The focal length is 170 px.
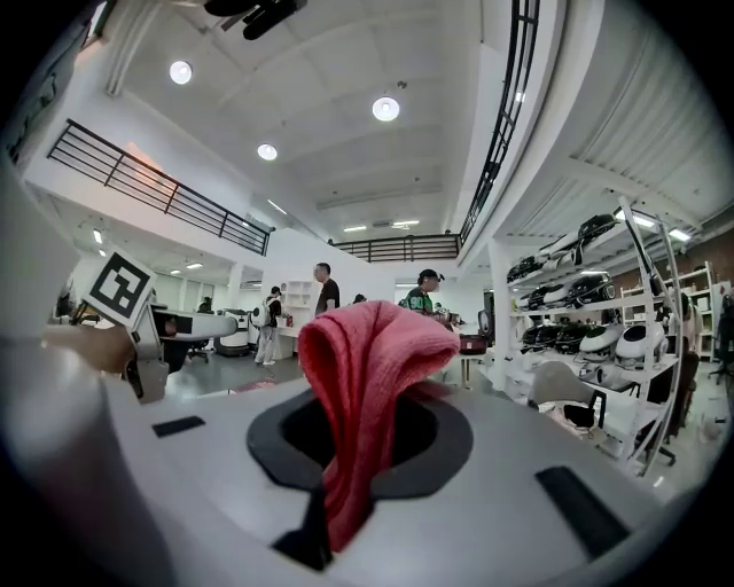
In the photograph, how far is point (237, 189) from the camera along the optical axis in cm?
376.4

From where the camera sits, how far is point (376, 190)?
5676 millimetres

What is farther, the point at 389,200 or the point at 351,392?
the point at 389,200

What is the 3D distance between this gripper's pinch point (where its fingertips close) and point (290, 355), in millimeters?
4523

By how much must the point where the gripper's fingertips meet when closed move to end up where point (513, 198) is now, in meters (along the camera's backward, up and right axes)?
(-1.472, 1.107, 1.779)

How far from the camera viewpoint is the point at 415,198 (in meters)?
5.658

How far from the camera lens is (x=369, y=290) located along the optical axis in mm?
3842

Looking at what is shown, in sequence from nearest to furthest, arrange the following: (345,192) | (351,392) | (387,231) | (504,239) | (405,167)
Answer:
1. (351,392)
2. (504,239)
3. (405,167)
4. (345,192)
5. (387,231)

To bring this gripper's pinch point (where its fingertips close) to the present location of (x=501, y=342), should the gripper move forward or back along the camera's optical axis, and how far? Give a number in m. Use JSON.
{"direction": "forward", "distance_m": 1.881}

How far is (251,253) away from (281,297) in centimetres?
150.2

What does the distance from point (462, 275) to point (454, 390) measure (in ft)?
17.507

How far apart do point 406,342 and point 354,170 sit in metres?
6.100

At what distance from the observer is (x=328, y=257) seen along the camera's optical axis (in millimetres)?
4072

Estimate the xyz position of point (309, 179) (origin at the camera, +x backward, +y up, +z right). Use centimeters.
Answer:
(-518.5, 363.0, -190.9)

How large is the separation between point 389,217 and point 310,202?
317.2 cm

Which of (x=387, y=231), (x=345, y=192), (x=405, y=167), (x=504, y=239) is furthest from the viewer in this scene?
(x=387, y=231)

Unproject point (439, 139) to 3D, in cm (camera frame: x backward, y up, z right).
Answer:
(-361.8, 396.0, 199.2)

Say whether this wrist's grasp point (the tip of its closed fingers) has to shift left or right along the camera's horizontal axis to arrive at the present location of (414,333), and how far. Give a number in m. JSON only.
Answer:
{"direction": "right", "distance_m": 0.032}

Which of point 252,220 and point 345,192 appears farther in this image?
point 345,192

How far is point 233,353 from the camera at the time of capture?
307.9 centimetres

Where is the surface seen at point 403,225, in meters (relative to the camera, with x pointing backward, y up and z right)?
(-6.537, 2.416, 1.476)

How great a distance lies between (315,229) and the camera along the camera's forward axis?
672.4cm

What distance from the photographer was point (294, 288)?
13.444 ft

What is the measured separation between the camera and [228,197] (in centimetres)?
353.6

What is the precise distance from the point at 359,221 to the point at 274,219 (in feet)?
11.054

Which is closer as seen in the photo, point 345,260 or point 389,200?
point 345,260

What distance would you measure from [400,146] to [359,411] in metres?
5.660
